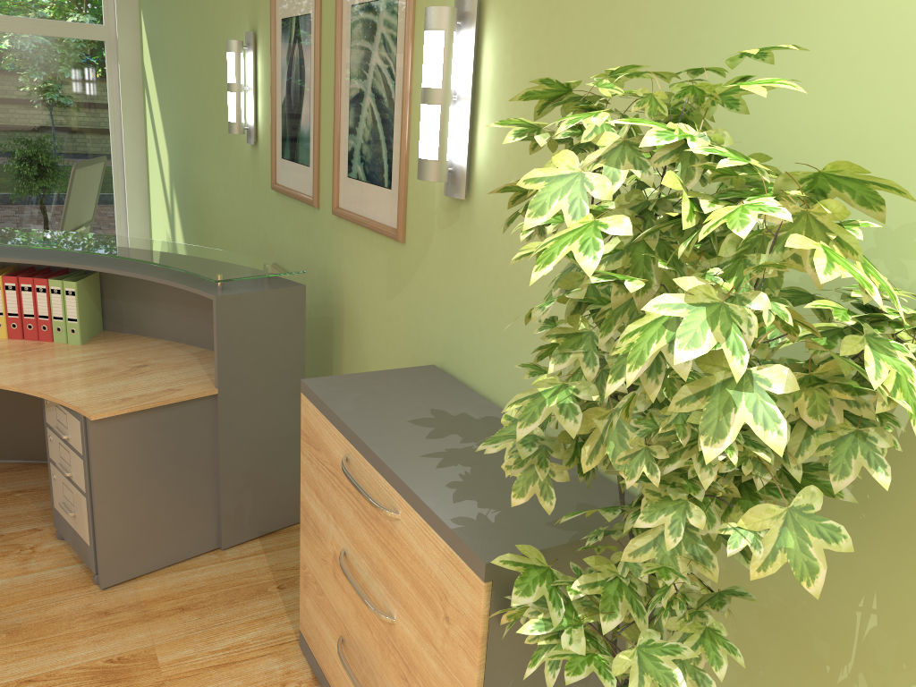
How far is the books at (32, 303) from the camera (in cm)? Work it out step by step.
Opposite edges: (36, 266), (25, 339)
Actual size ≈ 33.2 cm
Size in pixels = √((36 - 25)² + (339 - 266)²) = 74 px
Focal length ≈ 790 px
Depth = focal length × actual size / size in pixels = 790 × 33.2 / 74 = 354.4 cm
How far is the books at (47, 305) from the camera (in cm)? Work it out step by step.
Opposite edges: (56, 270), (41, 341)
Actual size ≈ 32.5 cm
Size in pixels = √((56 - 41)² + (341 - 270)²) = 73 px
Depth = focal length × actual size / size in pixels = 790 × 32.5 / 73 = 351.7 cm
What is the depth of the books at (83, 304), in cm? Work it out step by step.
Opposite edges: (80, 272), (85, 342)
Actual size ≈ 31.4 cm
Size in pixels = √((85 - 80)² + (342 - 272)²) = 70 px
Depth = focal length × actual size / size in pixels = 790 × 31.4 / 70 = 354.4 cm
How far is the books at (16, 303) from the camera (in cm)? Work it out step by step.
Opposite edges: (20, 269), (9, 339)
Actual size ≈ 31.8 cm
Size in pixels = √((20 - 9)² + (339 - 269)²) = 71 px
Depth = focal length × actual size / size in pixels = 790 × 31.8 / 71 = 353.8 cm
